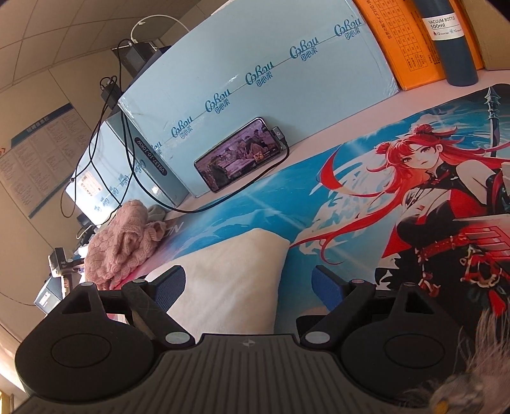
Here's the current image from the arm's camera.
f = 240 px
<question>If this image were displayed normally, would the pink knit sweater at pixel (128,240) show up on the right or left half?
1: left
2: right</question>
<answer>1: left</answer>
<question>If the pink knit sweater at pixel (128,240) must leave the photo by the nearest side, which way does it travel, left or right?
1: left
2: right</question>
<answer>1: left</answer>
